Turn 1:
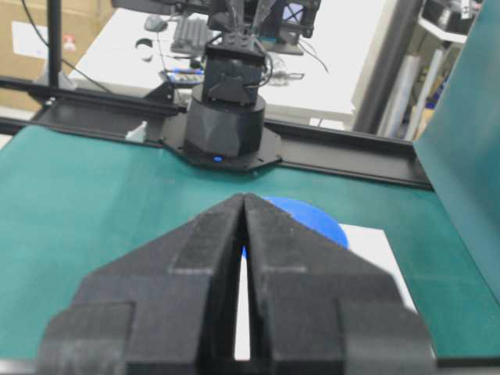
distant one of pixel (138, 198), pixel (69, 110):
Pixel (69, 110)
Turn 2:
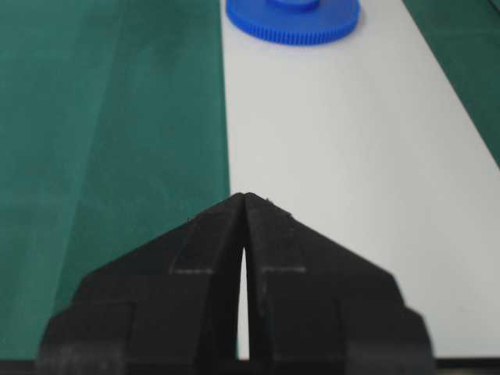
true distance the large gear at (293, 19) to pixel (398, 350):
18 in
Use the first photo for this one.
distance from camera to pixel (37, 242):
18 in
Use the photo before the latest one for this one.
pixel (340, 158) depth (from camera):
29 in
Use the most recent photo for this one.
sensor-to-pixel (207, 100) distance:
17 in
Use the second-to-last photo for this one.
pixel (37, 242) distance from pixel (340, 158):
17 in
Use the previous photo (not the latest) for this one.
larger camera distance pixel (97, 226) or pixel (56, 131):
Pixel (56, 131)
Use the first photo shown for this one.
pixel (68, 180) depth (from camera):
22 in
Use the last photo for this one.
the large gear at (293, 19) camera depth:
19 in
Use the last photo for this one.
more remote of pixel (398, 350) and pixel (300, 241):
Pixel (300, 241)
